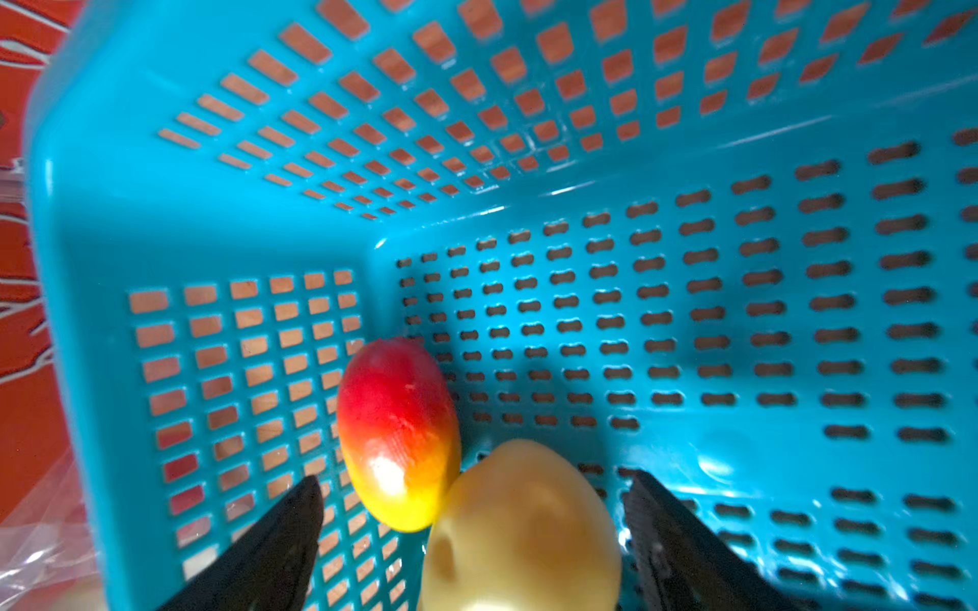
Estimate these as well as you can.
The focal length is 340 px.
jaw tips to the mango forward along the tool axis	3 cm.
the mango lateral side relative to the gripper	Left.
